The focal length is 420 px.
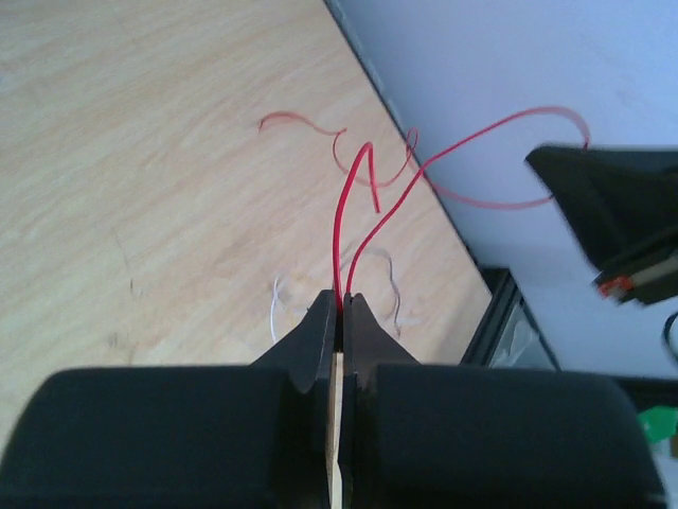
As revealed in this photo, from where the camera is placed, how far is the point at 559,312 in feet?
2.439

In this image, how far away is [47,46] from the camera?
31.9 centimetres

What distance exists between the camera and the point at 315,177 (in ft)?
1.572

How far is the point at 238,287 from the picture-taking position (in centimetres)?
39.8

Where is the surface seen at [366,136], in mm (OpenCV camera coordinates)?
(35, -157, 546)

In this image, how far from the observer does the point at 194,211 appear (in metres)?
0.380

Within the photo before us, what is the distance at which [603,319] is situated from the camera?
0.703m

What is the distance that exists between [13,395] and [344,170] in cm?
38.3

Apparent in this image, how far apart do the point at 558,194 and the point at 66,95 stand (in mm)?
366

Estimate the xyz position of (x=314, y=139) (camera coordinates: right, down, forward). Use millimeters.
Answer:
(-30, -136, 487)

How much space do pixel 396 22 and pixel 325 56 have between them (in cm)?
13.5

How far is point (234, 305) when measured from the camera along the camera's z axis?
39.3 cm

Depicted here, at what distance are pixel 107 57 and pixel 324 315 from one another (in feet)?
1.162

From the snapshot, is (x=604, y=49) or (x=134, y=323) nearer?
(x=134, y=323)

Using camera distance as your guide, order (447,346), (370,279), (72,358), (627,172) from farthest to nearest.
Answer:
(447,346), (370,279), (72,358), (627,172)

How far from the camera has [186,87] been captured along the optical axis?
1.283 feet

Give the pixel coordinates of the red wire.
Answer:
(337, 228)

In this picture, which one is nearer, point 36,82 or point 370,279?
point 36,82
